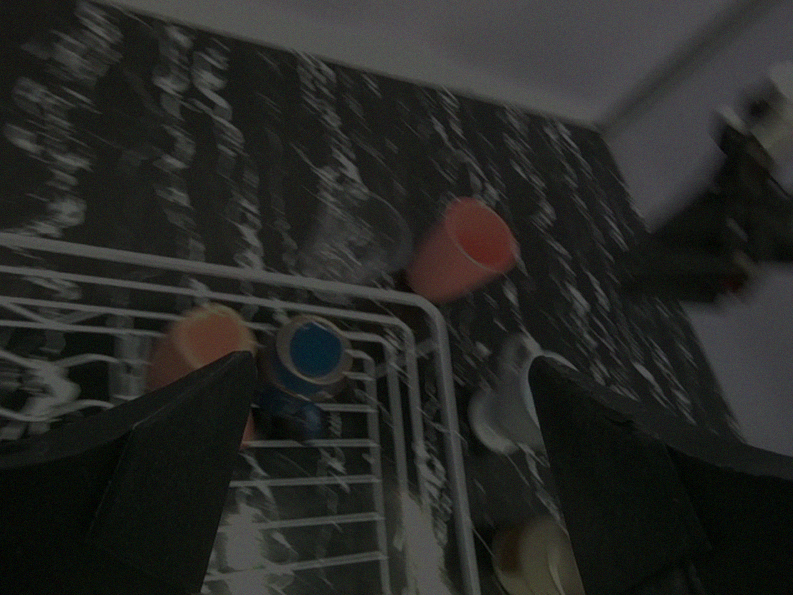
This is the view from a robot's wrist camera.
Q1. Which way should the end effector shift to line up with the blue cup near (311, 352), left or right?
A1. left

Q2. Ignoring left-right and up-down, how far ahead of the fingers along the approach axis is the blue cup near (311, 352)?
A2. 0.110 metres

